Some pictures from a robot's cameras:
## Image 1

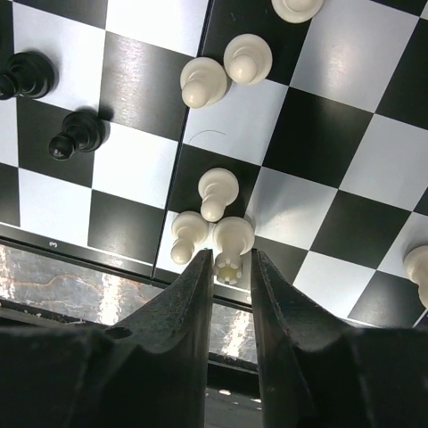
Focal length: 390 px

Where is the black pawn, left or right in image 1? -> Left.
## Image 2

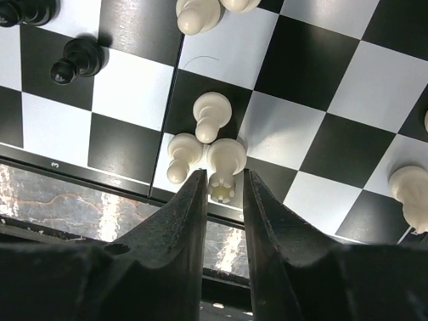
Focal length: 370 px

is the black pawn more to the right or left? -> Left.
